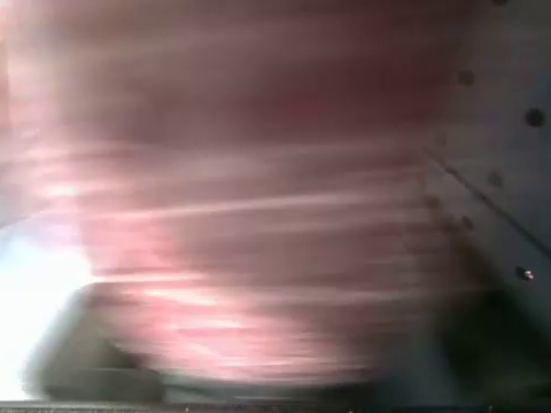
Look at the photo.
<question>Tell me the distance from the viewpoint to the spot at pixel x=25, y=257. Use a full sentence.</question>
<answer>The spot at pixel x=25, y=257 lies at roughly 8.5 inches from the camera.</answer>
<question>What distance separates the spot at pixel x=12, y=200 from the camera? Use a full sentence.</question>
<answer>Looking through the camera, the spot at pixel x=12, y=200 is about 9.6 inches away.</answer>
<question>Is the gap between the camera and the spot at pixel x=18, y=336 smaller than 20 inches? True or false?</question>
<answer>true</answer>
